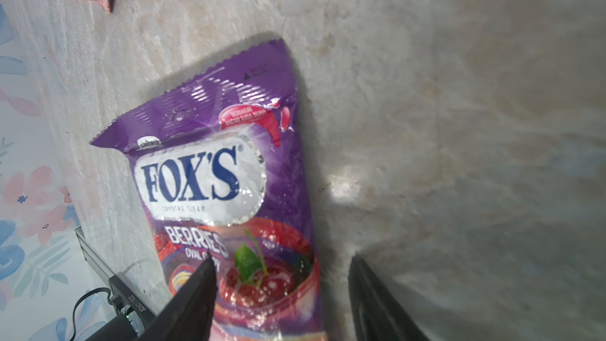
Q1. Tell me how far into the scene the packet at (209,143) sits, measured from the camera. (Unit: millimetres)
A1. 99mm

Q2. How far do I shift left or right to line up with the packet at (209,143)? (Unit: millimetres)
A2. 30mm to the left

